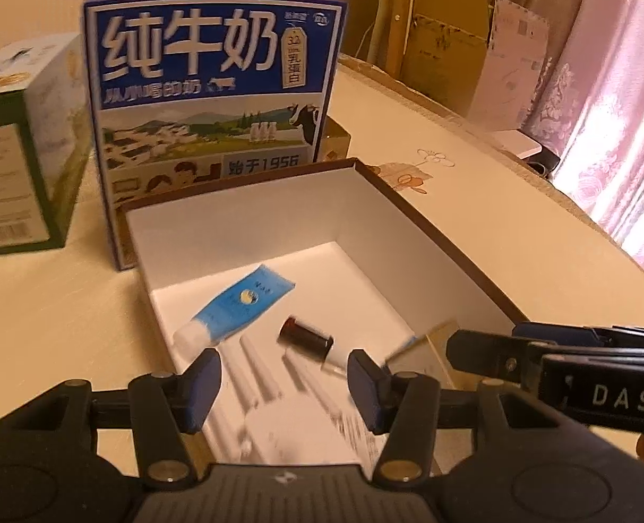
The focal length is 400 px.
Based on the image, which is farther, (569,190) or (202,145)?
(569,190)

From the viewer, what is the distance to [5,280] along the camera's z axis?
0.34 metres

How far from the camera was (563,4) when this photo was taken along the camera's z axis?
1.10 meters

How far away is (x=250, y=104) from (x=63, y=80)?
272mm

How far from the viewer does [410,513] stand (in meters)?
0.05

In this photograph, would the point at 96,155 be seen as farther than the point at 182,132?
No

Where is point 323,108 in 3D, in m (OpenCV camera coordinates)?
(0.003, -0.152, 0.374)

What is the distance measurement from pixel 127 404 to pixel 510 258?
569 mm

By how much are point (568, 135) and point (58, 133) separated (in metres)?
1.71

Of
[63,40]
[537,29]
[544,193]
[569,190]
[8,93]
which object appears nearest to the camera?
[8,93]

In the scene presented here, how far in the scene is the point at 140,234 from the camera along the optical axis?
32.1cm

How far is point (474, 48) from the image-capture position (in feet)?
2.80

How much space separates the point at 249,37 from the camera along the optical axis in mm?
288

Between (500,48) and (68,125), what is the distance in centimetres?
98.8

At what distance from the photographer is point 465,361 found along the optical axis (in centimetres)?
17.6

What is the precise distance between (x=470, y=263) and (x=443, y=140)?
0.57m

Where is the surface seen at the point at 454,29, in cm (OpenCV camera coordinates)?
(36.2, -60.3, 87.3)

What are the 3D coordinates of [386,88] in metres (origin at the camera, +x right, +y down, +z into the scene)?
(0.178, -0.457, 0.976)

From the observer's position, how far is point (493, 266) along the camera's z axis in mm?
524

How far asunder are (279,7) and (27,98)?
0.813 feet

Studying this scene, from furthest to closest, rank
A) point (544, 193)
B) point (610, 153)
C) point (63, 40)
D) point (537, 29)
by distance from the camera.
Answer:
1. point (610, 153)
2. point (537, 29)
3. point (544, 193)
4. point (63, 40)

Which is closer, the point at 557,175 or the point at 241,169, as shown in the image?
the point at 241,169

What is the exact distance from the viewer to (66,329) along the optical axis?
1.059ft
